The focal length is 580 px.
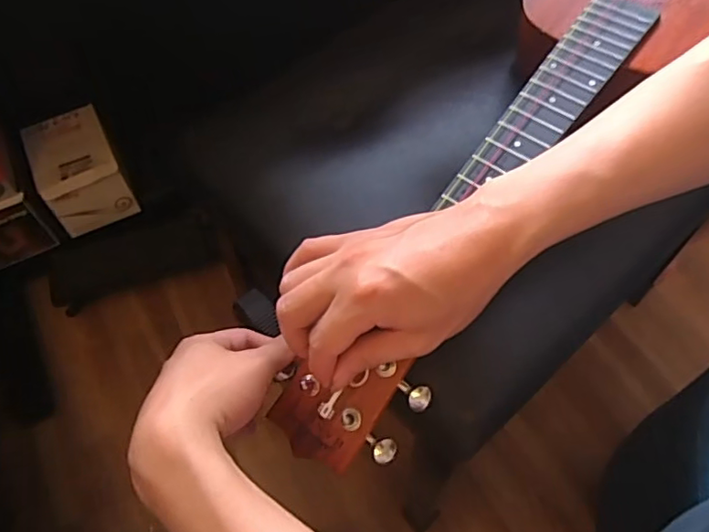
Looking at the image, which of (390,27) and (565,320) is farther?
(390,27)

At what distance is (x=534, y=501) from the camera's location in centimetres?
81.6

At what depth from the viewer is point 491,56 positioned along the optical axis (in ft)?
1.692

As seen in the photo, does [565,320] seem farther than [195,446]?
Yes

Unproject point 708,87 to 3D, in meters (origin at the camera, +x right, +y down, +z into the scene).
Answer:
(0.176, -0.089, 0.291)

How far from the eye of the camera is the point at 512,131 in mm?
387

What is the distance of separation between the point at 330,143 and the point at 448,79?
11.8 cm

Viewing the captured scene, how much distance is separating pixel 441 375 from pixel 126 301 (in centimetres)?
79.8

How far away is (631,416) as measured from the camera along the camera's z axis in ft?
2.882

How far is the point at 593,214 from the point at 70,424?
34.28 inches

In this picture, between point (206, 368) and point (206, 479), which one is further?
point (206, 368)

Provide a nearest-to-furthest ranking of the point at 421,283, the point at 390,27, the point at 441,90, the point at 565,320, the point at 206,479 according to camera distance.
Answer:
the point at 206,479 < the point at 421,283 < the point at 565,320 < the point at 441,90 < the point at 390,27

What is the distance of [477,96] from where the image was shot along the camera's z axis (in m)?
0.482

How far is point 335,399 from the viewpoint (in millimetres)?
362

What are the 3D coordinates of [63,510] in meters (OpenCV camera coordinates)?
(-0.405, 0.340, 0.791)

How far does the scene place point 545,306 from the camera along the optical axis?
38.2cm

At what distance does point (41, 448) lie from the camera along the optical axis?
85.5 cm

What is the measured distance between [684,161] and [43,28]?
0.858 meters

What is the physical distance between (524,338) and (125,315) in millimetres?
821

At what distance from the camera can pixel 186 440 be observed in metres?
0.276

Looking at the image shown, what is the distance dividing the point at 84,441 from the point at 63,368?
0.138m

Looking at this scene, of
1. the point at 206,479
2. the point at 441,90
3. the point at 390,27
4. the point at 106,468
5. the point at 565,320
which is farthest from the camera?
the point at 106,468

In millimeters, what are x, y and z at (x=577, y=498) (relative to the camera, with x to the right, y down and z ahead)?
(318, 331, 820)
